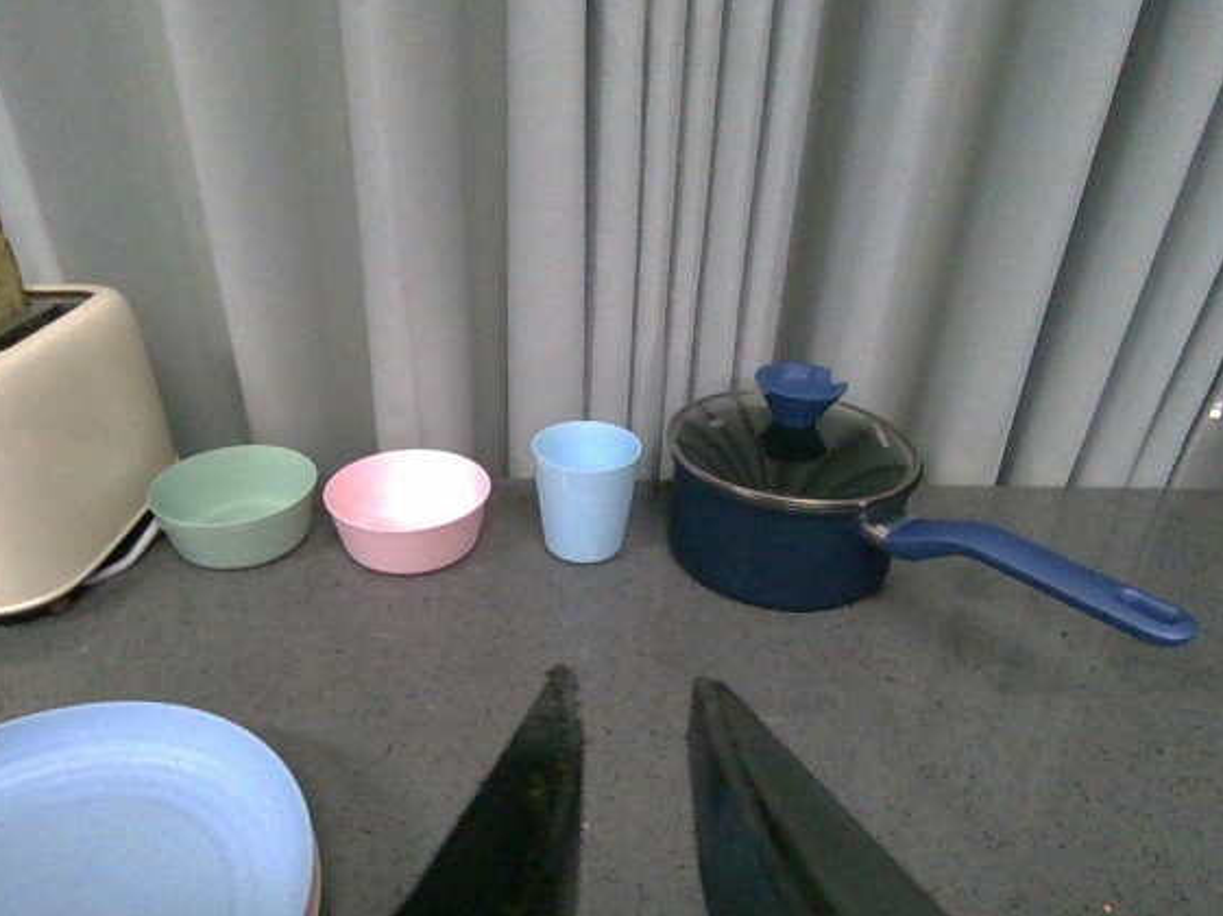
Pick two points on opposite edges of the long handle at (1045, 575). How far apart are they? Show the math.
Actual size ≈ 16.6 cm
Edges: (889, 522), (1198, 627)
Size in the image = sqrt((1198 - 889)^2 + (627 - 522)^2) = 326 px
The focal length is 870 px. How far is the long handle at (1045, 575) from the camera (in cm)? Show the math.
Distance from the camera = focal length * actual size / size in the image = 870 * 16.6 / 326 = 44.3 cm
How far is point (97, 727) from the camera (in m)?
0.43
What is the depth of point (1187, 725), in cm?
48.5
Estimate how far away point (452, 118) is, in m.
0.59
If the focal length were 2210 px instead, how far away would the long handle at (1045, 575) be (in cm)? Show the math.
Distance from the camera = focal length * actual size / size in the image = 2210 * 16.6 / 326 = 112.5 cm
